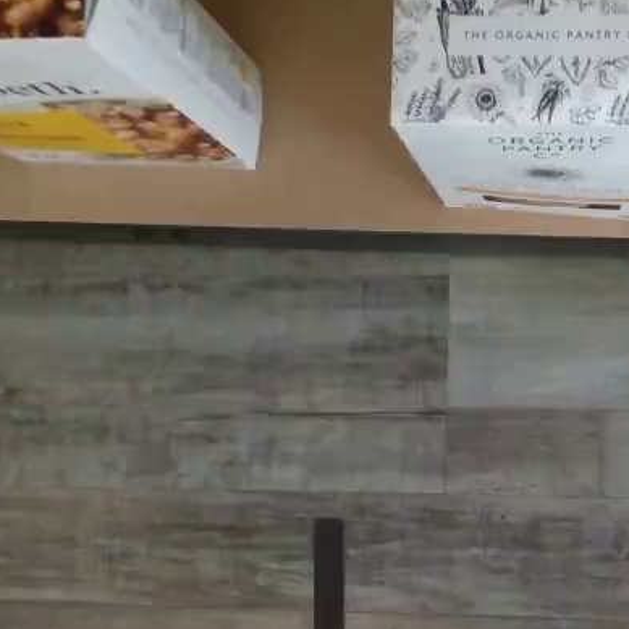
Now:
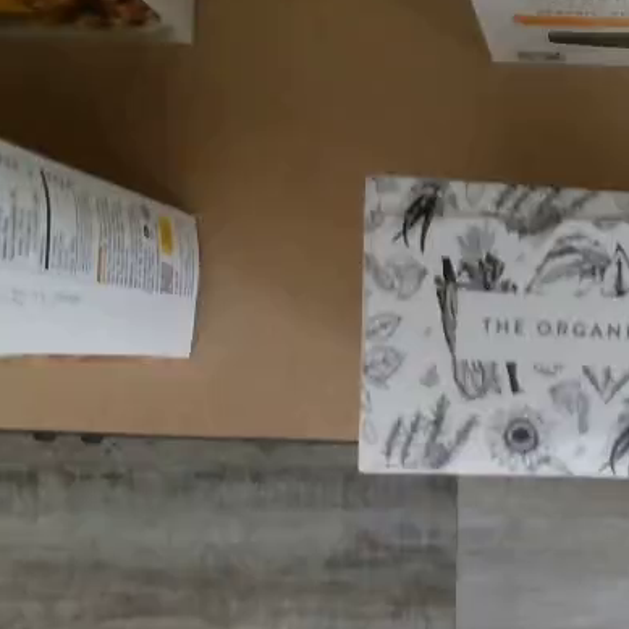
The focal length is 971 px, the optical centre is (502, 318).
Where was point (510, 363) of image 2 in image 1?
[479, 56]
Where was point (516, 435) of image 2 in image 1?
[483, 99]
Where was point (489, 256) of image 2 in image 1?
out of view
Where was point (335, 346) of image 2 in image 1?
[360, 161]
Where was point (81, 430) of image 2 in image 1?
[173, 224]
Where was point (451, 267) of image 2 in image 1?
[446, 2]
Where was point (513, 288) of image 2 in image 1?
[481, 12]
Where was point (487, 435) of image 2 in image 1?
[466, 100]
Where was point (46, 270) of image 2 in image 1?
[182, 51]
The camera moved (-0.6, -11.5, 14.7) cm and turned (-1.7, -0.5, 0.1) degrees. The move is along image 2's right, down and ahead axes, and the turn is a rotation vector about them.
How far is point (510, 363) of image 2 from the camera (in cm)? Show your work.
Same point in image 1: (479, 56)
Lens distortion: small
Without the rotation = (479, 56) rotated by (1.7, 0.5, -0.1) degrees = (487, 25)
Parallax in y = 25 - 363 = -338 px
Pixels from centre = 25 - 318 = -293 px
Depth = (focal length * move down - pixels from centre * move ahead) / parallax = (971 * (-11.5) - (-293) * 14.7) / (-338) = (-11166.5 - (-4307.1)) / (-338) = -6859.4 / (-338) = 20.3 cm
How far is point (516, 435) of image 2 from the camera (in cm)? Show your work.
Same point in image 1: (483, 99)
Lens distortion: small
Without the rotation = (483, 99) rotated by (1.7, 0.5, -0.1) degrees = (491, 69)
Parallax in y = 69 - 435 = -366 px
Pixels from centre = 69 - 318 = -249 px
Depth = (focal length * move down - pixels from centre * move ahead) / parallax = (971 * (-11.5) - (-249) * 14.7) / (-366) = (-11166.5 - (-3660.3)) / (-366) = -7506.2 / (-366) = 20.5 cm
